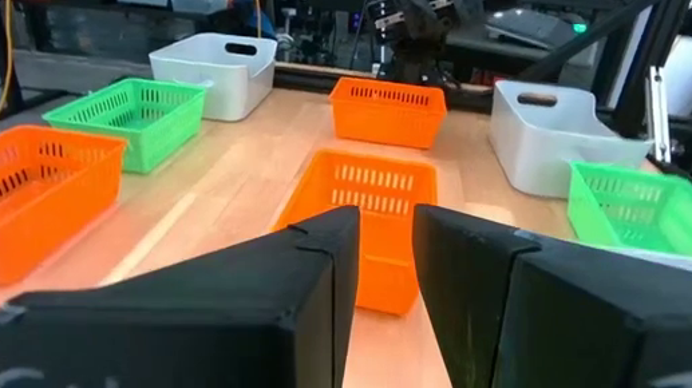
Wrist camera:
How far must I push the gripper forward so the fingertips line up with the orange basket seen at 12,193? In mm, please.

~272 millimetres

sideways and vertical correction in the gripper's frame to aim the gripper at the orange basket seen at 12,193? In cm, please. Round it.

left 33 centimetres, down 12 centimetres

